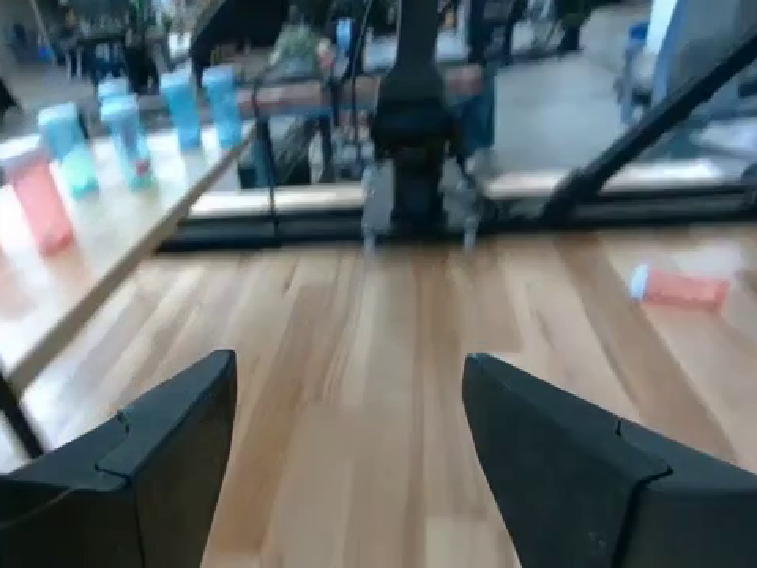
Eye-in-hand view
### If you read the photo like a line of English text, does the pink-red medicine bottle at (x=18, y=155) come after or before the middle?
before

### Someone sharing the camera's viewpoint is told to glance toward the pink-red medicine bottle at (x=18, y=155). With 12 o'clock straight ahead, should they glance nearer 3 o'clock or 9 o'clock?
9 o'clock

